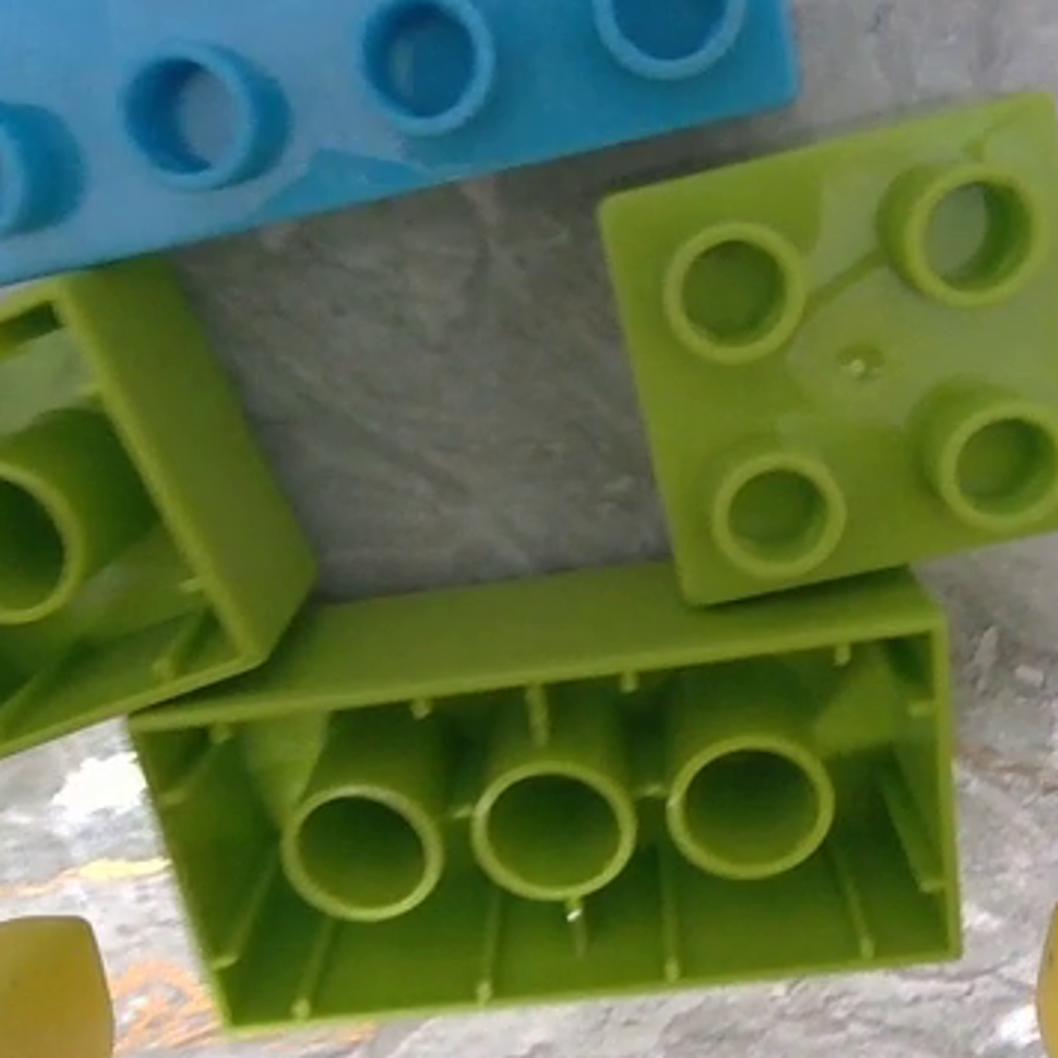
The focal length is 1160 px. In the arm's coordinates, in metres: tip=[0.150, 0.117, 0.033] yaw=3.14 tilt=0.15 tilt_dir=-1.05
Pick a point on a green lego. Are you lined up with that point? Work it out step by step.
Green lego: pixel (542, 803)
Going straight down, the gripper lands at: (576, 927)
Gap right in the picture ≈ -0.003 m
Gap up in the picture ≈ 0.009 m
Picture right, in the arm's axes = (cos(yaw), sin(yaw)) = (cos(3.14), sin(3.14)) = (-1.000, 0.002)
Picture up, in the arm's axes = (-sin(yaw), cos(yaw)) = (-0.002, -1.000)
Move = gap right × picture right + gap up × picture up = -0.003 × (-1.000, 0.002) + 0.009 × (-0.002, -1.000) = (0.003, -0.009) m
Goal = tip + move = (0.150, 0.117) + (0.003, -0.009) = (0.153, 0.108) m
Length of the move = √(0.003² + (-0.009)²) = 0.009 m
Lined up (within 0.02 m)? 0.009 < 0.02, so yes
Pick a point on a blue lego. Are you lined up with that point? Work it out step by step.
Blue lego: pixel (304, 16)
Going straight down, the gripper lands at: (576, 927)
Gap right in the picture ≈ -0.017 m
Gap up in the picture ≈ 0.071 m
Picture right, in the arm's axes = (cos(yaw), sin(yaw)) = (cos(3.14), sin(3.14)) = (-1.000, 0.002)
Picture up, in the arm's axes = (-sin(yaw), cos(yaw)) = (-0.002, -1.000)
Move = gap right × picture right + gap up × picture up = -0.017 × (-1.000, 0.002) + 0.071 × (-0.002, -1.000) = (0.017, -0.071) m
Goal = tip + move = (0.150, 0.117) + (0.017, -0.071) = (0.167, 0.046) m
Length of the move = √(0.017² + (-0.071)²) = 0.073 m
Lined up (within 0.02 m)? 0.073 ≥ 0.02, so no
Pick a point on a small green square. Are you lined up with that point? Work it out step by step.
Small green square: pixel (854, 355)
Going straight down, the gripper lands at: (576, 927)
Gap right in the picture ≈ 0.020 m
Gap up in the picture ≈ 0.048 m
Picture right, in the arm's axes = (cos(yaw), sin(yaw)) = (cos(3.14), sin(3.14)) = (-1.000, 0.002)
Picture up, in the arm's axes = (-sin(yaw), cos(yaw)) = (-0.002, -1.000)
Move = gap right × picture right + gap up × picture up = 0.020 × (-1.000, 0.002) + 0.048 × (-0.002, -1.000) = (-0.020, -0.048) m
Goal = tip + move = (0.150, 0.117) + (-0.020, -0.048) = (0.130, 0.069) m
Length of the move = √((-0.020)² + (-0.048)²) = 0.052 m
Lined up (within 0.02 m)? 0.052 ≥ 0.02, so no
